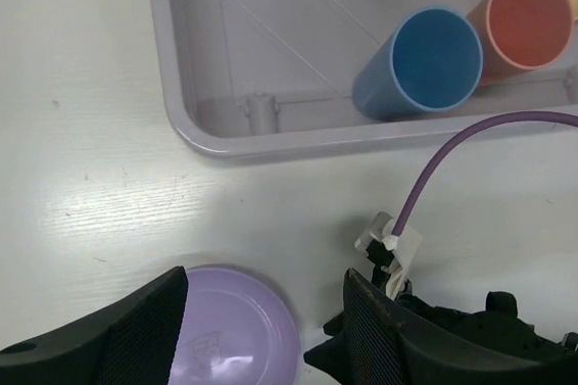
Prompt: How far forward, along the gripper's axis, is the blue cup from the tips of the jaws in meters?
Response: Approximately 0.300 meters.

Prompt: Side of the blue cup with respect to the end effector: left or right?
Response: Right.

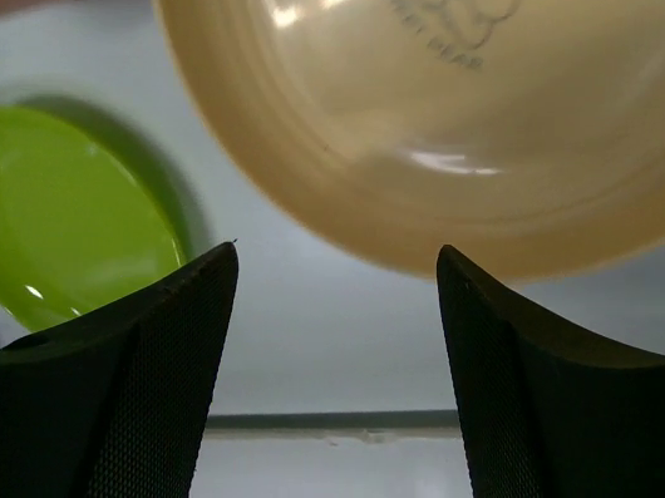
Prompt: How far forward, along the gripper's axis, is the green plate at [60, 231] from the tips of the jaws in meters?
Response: Approximately 0.071 meters.

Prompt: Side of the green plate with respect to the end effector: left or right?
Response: Left.

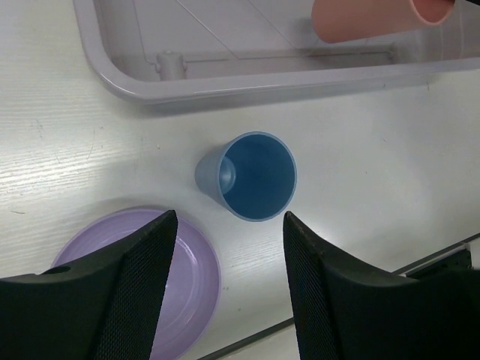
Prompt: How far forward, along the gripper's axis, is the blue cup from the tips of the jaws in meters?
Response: Approximately 0.171 meters.

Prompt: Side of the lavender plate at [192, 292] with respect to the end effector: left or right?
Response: Left.

